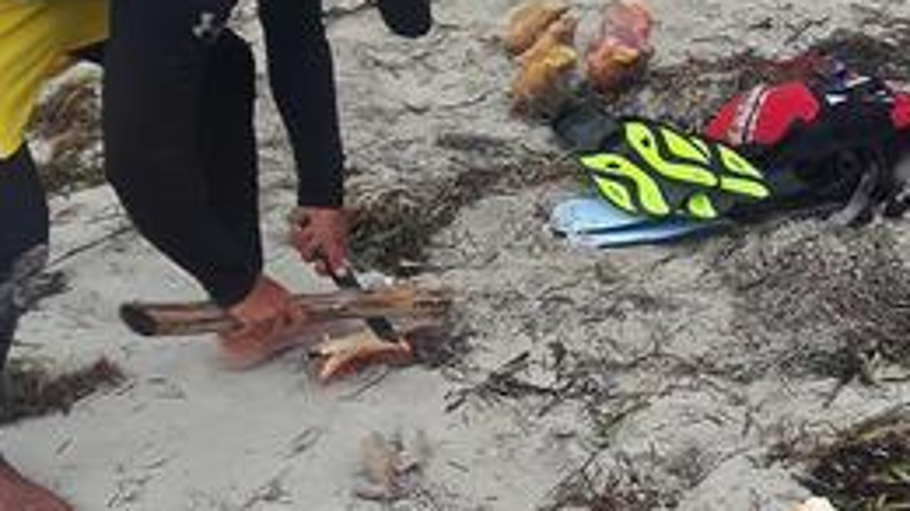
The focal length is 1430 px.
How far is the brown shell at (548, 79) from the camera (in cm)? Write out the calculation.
Edges: (547, 34), (546, 109)
Physical size ~ 23.0 cm
Apparent size = sqrt((547 - 546)**2 + (109 - 34)**2) = 75 px
Distance = focal length * physical size / apparent size = 1430 * 23.0 / 75 = 438.5 cm
